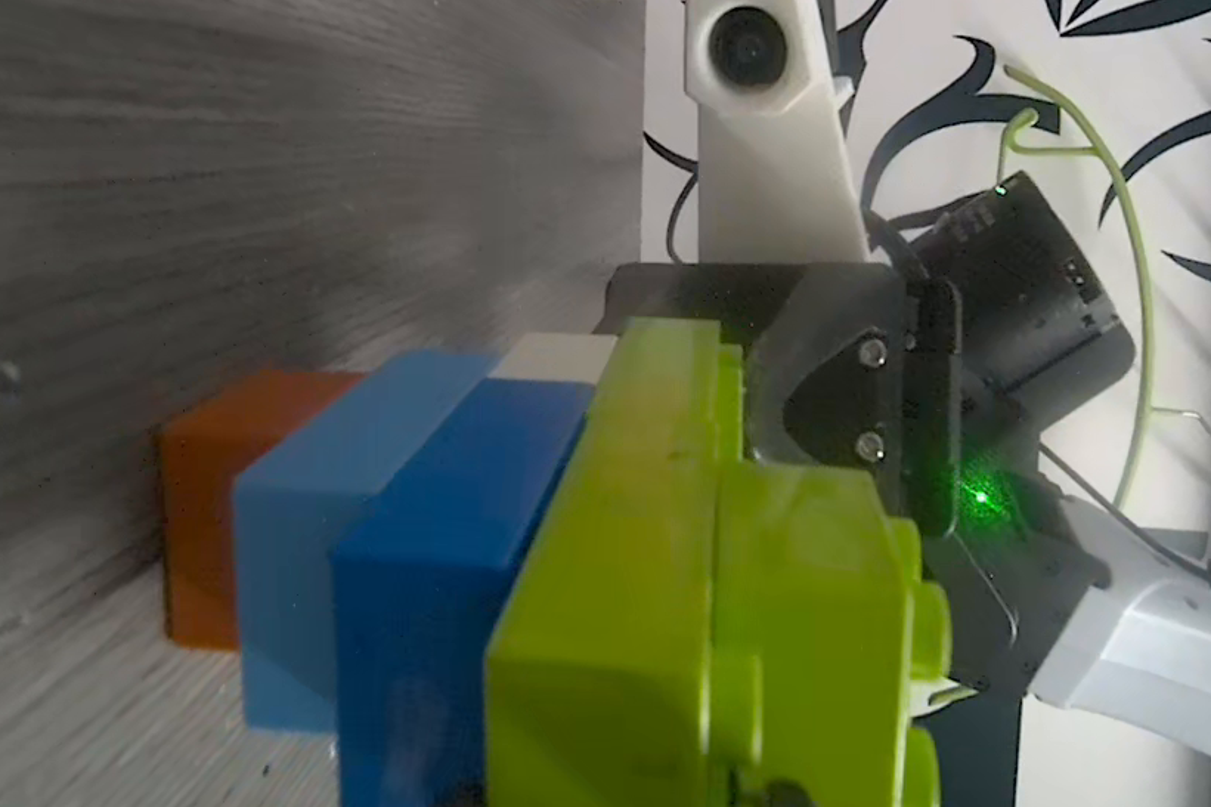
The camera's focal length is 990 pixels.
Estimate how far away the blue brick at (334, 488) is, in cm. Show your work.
Physical size ≈ 5.2 cm
Endpoints: (243, 704), (389, 362)
Size in the image = √((389 - 243)² + (704 - 362)²) = 372 px
Depth = focal length · physical size / size in the image = 990 · 5.2 / 372 = 13.8 cm
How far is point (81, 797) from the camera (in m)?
0.13
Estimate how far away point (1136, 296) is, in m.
0.69
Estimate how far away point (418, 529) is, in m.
0.11
